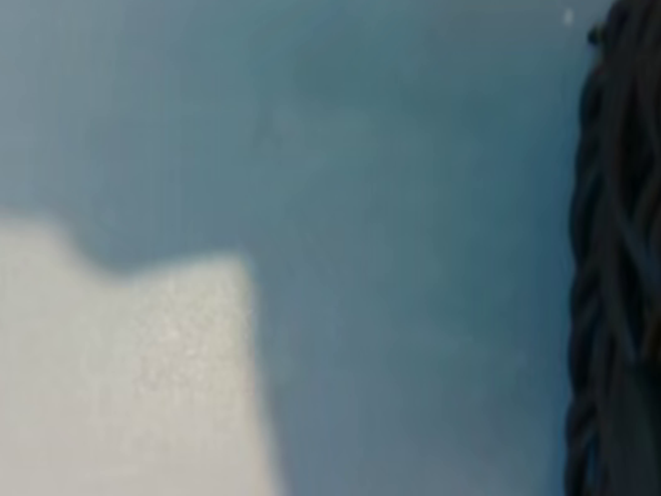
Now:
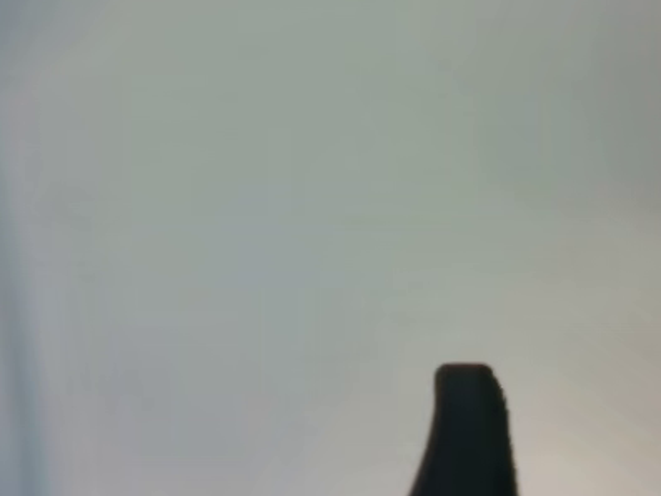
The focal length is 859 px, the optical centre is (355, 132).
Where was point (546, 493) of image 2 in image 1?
out of view
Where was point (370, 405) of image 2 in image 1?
out of view
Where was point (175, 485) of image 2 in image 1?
out of view
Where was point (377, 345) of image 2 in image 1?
out of view
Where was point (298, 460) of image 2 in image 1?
out of view
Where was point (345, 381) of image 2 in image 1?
out of view
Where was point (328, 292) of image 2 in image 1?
out of view
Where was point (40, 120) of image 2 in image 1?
out of view
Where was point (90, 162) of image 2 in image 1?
out of view
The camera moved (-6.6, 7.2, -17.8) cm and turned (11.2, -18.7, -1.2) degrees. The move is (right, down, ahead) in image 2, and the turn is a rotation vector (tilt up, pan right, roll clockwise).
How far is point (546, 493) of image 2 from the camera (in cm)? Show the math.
Same point in image 1: out of view, so can't triangulate
Depth ≈ 33.5 cm
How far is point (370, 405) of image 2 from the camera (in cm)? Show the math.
Same point in image 1: out of view, so can't triangulate
Depth ≈ 32.6 cm
